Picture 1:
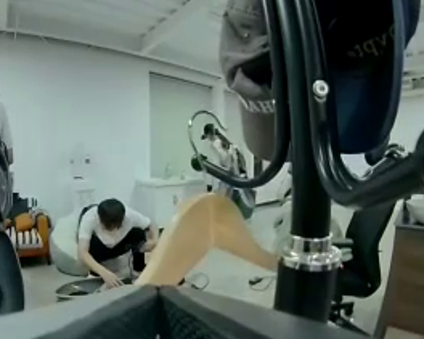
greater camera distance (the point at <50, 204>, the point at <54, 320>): point at <50, 204>
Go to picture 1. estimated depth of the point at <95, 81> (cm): 293
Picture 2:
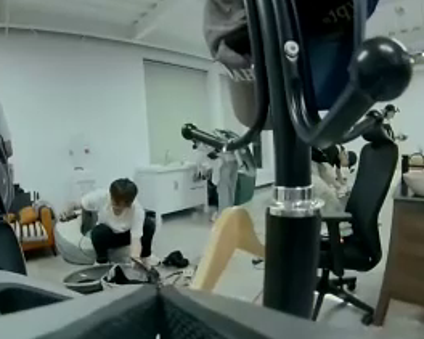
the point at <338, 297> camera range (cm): 154
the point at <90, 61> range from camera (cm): 287
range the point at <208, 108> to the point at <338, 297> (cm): 369
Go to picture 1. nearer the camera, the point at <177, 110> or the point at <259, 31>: point at <259, 31>
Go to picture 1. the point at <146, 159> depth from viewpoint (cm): 348
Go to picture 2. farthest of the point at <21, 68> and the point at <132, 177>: point at <132, 177>
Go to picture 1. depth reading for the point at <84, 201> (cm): 264
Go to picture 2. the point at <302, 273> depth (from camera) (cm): 21
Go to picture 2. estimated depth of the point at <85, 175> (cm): 267
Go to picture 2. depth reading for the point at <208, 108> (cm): 449
